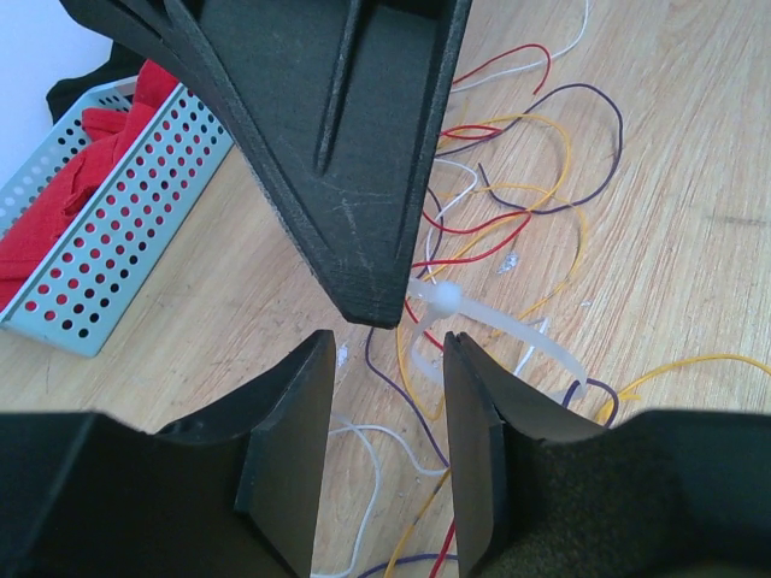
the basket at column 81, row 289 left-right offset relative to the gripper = Left: 9.6 in.
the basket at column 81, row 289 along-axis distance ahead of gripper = 6.4 in.
